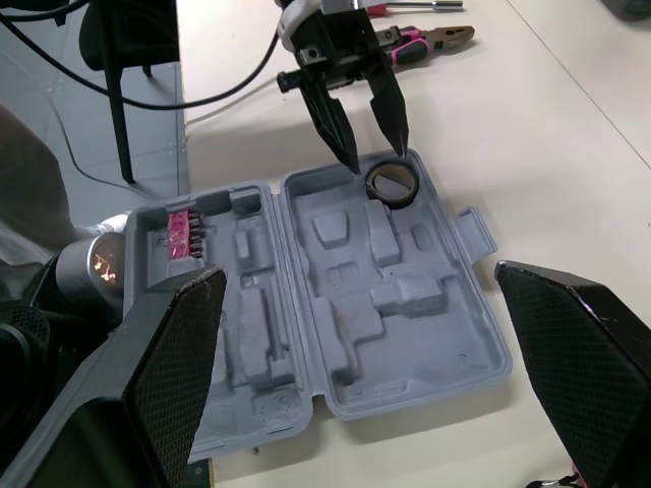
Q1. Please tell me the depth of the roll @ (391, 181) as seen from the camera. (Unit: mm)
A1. 337mm.

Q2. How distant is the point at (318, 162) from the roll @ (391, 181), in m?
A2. 0.072m.

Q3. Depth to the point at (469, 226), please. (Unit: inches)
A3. 11.5in.

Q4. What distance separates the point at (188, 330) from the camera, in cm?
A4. 7.6cm.

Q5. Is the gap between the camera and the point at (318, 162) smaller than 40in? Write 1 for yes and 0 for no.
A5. 1

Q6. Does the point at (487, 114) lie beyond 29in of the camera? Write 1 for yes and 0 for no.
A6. 0

